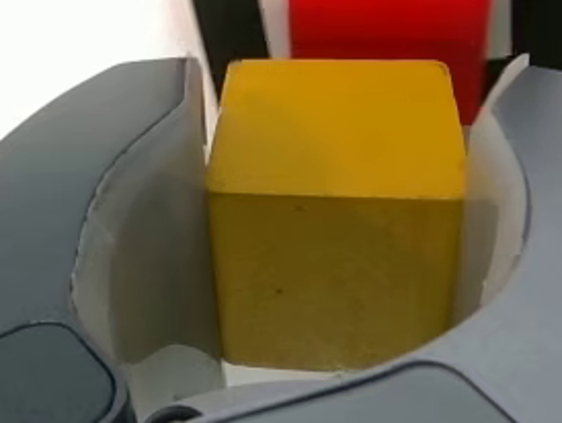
viewer distance to the red cube located at (390, 3) (cm) ... 16.0
range to the yellow cube located at (337, 214) (cm) ... 11.9
more remote of pixel (454, 212) and pixel (476, 29) ... pixel (476, 29)
z offset pixel (195, 9) from pixel (366, 270) (cm) ... 8.3
spatial distance the red cube located at (390, 3) to the yellow cube located at (337, 214) (cm) ... 6.0
pixel (126, 27) depth (cm) ... 21.1
pixel (546, 62) range from camera (cm) ... 21.3
